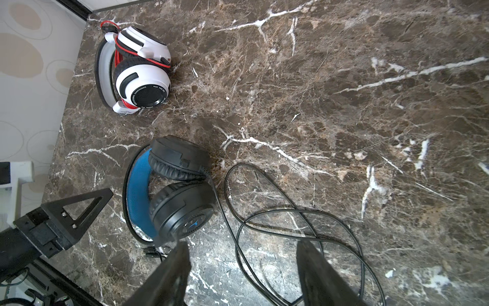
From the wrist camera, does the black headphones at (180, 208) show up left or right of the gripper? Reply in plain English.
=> To line up with the black headphones at (180, 208), the gripper must shift left.
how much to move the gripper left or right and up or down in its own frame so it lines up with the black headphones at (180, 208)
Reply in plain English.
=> The alignment correction needed for the black headphones at (180, 208) in the end effector's frame is 0.084 m to the left and 0.084 m down.
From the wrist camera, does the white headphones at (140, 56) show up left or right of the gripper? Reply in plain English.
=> To line up with the white headphones at (140, 56), the gripper must shift left.
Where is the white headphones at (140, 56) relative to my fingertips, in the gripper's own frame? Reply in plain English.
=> Using the gripper's own axes, the move from the fingertips to the white headphones at (140, 56) is 0.189 m to the left, 0.091 m up and 0.297 m forward.
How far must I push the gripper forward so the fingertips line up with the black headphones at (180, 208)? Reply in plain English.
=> Along where the gripper points, the separation between its tips and the black headphones at (180, 208) is 0.116 m.
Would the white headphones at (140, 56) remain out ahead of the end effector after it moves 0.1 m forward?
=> Yes
